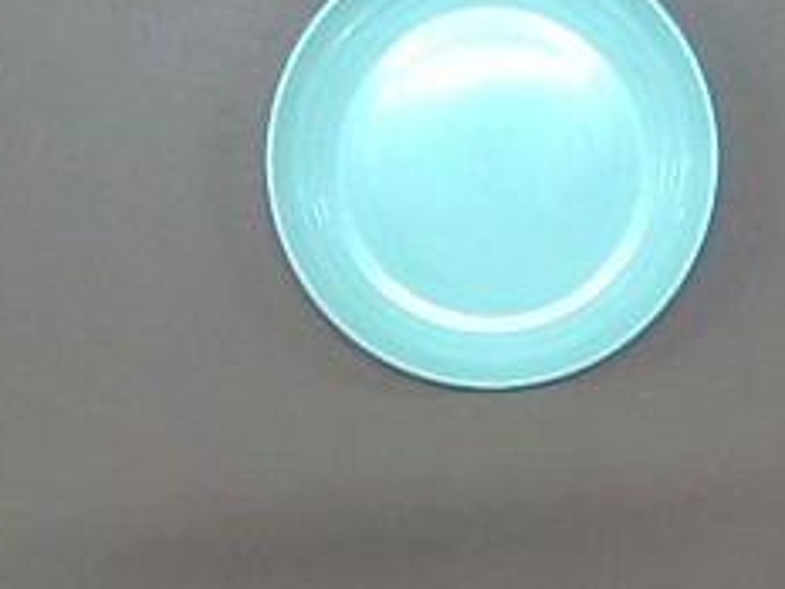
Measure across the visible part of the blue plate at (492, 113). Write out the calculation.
Actual size ≈ 19.6 cm
Opposite edges: (268, 159), (715, 159)
Apparent size = 715 - 268 = 447 px
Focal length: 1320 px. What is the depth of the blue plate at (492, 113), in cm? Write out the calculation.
Distance from the camera = focal length · actual size / apparent size = 1320 · 19.6 / 447 = 57.9 cm
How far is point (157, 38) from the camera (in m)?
0.587
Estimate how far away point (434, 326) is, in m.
0.599
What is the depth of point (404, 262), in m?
0.598
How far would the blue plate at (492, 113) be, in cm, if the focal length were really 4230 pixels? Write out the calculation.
Distance from the camera = focal length · actual size / apparent size = 4230 · 19.6 / 447 = 185.5 cm
